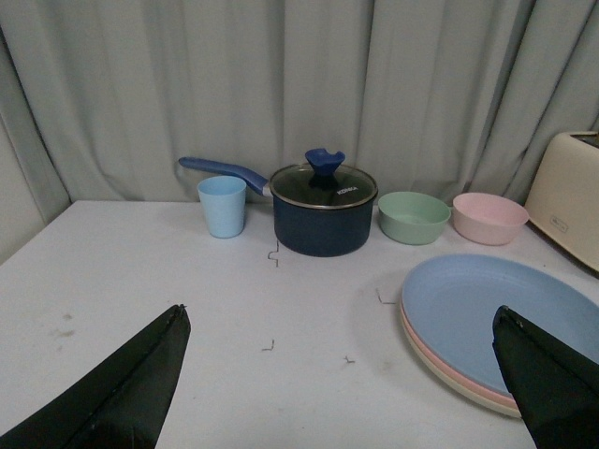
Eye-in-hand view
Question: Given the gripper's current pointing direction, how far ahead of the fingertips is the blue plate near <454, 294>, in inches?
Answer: ~11.7 in

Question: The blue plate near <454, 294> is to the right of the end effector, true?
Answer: Yep

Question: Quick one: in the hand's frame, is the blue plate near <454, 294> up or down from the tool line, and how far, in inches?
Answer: Down by 9.5 in

